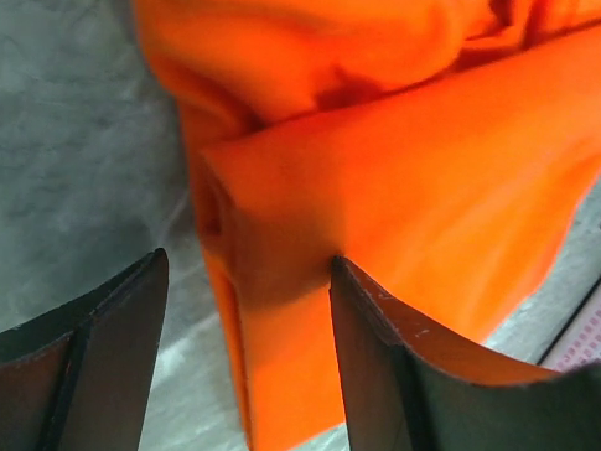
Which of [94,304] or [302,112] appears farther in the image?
[302,112]

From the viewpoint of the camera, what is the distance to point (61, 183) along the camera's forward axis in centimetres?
12.1

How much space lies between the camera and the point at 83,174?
0.403 feet

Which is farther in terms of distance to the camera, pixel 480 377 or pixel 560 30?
pixel 560 30

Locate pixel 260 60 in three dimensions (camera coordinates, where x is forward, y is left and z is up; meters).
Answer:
(0.119, 0.010, 0.041)

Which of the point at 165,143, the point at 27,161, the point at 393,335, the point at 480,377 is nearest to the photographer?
the point at 480,377

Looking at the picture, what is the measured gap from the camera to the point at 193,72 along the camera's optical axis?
11.7 cm

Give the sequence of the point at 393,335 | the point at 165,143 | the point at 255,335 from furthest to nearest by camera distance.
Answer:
the point at 255,335 > the point at 165,143 > the point at 393,335

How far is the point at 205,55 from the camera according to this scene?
112mm

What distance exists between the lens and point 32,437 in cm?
6.5

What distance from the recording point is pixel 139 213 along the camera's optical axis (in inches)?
5.53

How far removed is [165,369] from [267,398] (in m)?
0.043

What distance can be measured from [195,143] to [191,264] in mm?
48

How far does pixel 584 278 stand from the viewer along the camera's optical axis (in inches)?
20.02

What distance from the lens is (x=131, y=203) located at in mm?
137

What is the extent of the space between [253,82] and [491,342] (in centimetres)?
38.3

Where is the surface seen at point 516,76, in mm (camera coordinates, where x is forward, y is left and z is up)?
(159, -70, 48)

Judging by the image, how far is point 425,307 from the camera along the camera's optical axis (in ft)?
0.699

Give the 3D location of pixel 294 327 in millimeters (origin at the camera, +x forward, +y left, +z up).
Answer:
(169, 2, -35)

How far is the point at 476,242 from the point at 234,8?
0.143 metres

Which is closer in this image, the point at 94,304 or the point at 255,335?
the point at 94,304

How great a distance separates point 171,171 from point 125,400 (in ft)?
0.209

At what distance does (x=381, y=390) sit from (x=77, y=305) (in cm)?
6.2
